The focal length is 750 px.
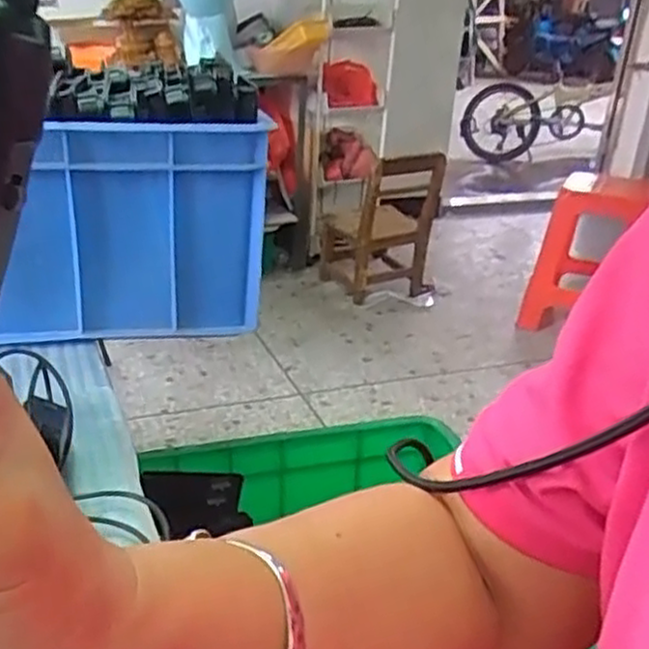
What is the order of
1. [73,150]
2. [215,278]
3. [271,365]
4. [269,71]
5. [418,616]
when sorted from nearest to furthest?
[418,616], [73,150], [215,278], [271,365], [269,71]

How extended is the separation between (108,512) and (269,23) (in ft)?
8.581

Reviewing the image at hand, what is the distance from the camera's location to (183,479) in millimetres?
919

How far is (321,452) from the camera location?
990 mm

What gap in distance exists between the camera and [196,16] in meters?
2.305

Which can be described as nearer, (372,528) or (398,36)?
(372,528)

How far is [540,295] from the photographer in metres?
2.516

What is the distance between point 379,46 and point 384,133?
0.999ft

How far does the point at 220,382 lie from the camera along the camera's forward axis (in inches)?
83.18

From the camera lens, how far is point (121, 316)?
0.700 m

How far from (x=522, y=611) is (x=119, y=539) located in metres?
0.241

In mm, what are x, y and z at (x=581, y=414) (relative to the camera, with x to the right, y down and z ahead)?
(89, 32, 272)

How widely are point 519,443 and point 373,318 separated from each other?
223.8 centimetres

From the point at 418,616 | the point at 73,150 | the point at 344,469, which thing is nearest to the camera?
the point at 418,616

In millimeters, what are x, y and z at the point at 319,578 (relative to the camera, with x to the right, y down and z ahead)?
(-2, 93, 270)

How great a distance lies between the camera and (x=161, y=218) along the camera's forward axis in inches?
26.38

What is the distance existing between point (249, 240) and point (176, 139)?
0.116 metres

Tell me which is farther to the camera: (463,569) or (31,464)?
(463,569)

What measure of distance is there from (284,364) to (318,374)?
0.366ft

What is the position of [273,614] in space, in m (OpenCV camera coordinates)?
(-0.017, 0.095, 0.241)

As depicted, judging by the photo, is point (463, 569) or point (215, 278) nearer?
point (463, 569)

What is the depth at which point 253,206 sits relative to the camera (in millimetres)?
681

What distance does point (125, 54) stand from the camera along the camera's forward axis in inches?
98.29
